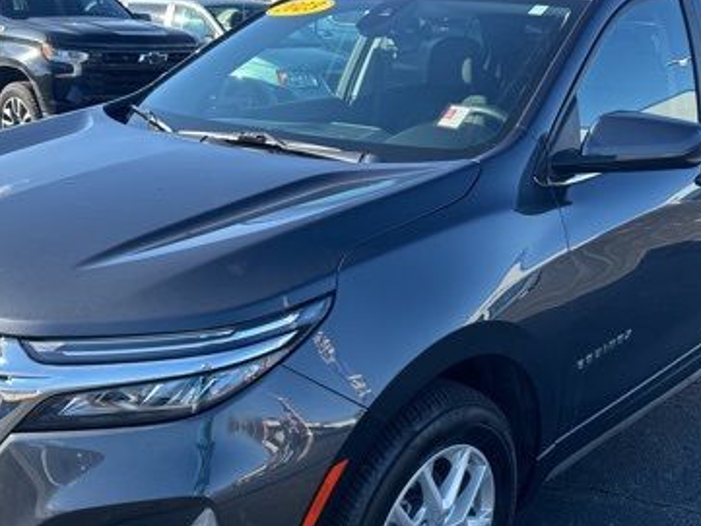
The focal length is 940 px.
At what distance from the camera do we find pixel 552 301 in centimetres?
267

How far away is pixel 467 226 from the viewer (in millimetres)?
2459

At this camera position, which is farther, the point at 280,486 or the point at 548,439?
the point at 548,439

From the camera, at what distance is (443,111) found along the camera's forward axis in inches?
119

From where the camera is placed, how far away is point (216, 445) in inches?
73.5

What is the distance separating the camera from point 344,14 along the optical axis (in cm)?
374

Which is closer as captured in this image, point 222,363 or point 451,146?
point 222,363

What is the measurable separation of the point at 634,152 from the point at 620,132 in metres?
0.07

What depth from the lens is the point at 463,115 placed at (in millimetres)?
2956

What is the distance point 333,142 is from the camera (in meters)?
2.96

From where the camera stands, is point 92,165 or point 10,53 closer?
point 92,165

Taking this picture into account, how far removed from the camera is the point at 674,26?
12.0ft

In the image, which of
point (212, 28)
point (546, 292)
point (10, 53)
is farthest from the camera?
point (212, 28)

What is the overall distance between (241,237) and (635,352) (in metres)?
1.64

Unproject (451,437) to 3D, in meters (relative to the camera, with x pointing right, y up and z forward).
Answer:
(0.26, -0.45, 2.39)

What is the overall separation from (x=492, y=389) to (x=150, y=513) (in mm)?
1146

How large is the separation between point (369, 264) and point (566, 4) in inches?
60.2

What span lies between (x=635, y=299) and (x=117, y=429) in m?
1.90

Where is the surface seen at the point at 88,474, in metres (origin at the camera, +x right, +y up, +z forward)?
(-0.52, -0.42, 1.84)

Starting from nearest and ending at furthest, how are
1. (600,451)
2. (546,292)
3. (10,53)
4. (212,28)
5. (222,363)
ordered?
(222,363) → (546,292) → (600,451) → (10,53) → (212,28)

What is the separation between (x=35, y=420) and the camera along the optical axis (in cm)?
186

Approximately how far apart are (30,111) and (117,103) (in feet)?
20.2

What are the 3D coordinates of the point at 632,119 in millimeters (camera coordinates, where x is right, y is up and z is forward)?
(824, 418, 2812)
